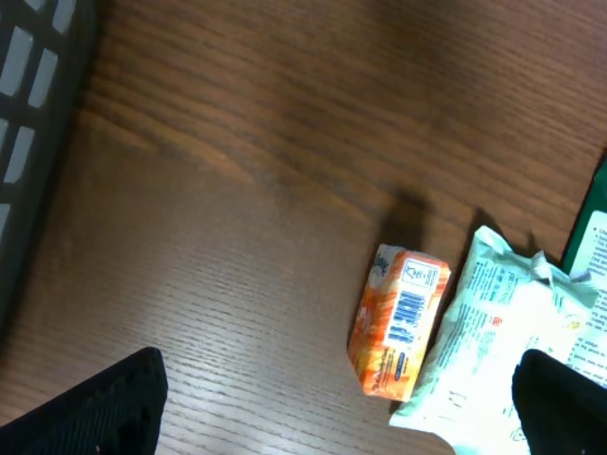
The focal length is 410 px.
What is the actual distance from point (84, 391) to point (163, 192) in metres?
0.187

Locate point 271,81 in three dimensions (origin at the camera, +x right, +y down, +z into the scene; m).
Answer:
(-0.019, -0.088, 0.248)

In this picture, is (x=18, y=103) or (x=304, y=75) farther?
(x=304, y=75)

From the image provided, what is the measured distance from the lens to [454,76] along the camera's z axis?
251 millimetres

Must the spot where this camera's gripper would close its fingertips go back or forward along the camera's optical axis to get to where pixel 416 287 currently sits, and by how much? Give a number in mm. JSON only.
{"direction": "forward", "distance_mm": 105}

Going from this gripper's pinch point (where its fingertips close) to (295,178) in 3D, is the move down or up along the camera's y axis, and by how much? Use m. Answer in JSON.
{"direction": "up", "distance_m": 0.063}

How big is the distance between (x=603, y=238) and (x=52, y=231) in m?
0.335

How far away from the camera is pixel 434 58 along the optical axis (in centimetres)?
25.0

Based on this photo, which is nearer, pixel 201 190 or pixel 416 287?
pixel 416 287

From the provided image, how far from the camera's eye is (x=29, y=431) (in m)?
0.062

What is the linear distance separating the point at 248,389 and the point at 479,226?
0.177 meters

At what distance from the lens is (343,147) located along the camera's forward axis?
0.821ft

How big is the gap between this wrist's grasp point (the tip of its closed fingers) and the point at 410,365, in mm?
121

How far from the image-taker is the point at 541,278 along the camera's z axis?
22.7cm

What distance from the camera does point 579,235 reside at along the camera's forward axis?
0.248m

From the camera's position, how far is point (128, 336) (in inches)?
9.88

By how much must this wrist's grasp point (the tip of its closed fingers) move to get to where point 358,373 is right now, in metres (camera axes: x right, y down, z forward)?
(0.022, 0.043, 0.118)

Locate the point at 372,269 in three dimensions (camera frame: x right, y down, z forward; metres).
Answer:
(0.042, 0.026, 0.246)

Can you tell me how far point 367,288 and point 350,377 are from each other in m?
0.058

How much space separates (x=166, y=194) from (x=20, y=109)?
3.24 inches

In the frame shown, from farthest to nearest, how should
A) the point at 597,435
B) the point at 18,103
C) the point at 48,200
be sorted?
the point at 48,200, the point at 18,103, the point at 597,435

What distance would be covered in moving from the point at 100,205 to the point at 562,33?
1.008 feet

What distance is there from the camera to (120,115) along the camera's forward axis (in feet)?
0.811

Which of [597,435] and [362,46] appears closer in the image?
[597,435]

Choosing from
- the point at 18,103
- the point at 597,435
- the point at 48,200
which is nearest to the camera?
the point at 597,435

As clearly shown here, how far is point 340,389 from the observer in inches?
9.99

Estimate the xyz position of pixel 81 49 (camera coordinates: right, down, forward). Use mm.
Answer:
(-119, -96, 230)
